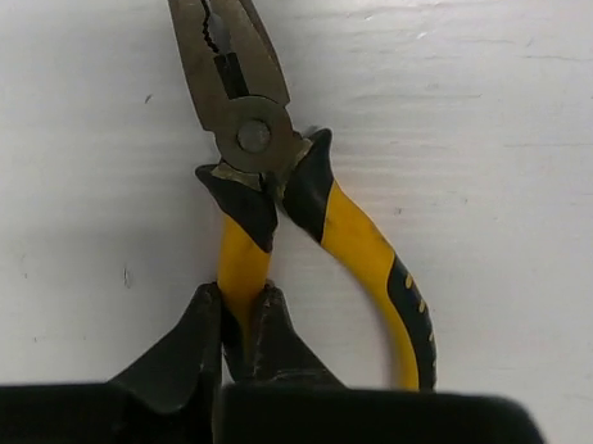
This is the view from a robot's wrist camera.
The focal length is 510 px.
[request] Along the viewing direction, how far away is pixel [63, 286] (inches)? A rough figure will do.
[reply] 6 inches
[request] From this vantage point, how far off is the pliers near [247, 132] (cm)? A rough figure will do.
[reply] 12 centimetres
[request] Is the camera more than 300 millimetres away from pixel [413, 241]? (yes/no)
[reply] no
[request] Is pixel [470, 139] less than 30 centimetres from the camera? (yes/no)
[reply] yes
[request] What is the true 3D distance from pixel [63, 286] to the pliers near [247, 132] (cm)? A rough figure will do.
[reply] 7 centimetres
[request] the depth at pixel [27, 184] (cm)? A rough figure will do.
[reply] 13 centimetres
